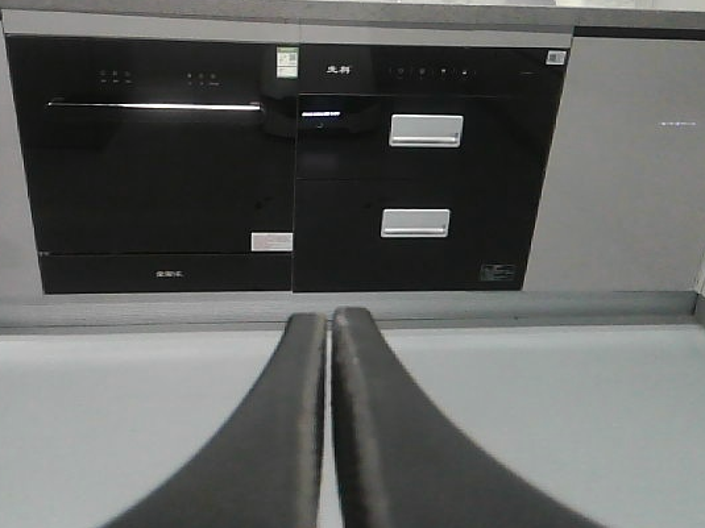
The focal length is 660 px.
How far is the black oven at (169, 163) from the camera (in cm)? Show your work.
Actual size ≈ 57.5 cm
Endpoints: (25, 163), (293, 163)
Size in pixels = 293 - 25 = 268 px
Depth = focal length · actual size / size in pixels = 660 · 57.5 / 268 = 141.6 cm
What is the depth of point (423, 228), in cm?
159.9
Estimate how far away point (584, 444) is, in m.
1.384
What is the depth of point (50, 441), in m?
1.306
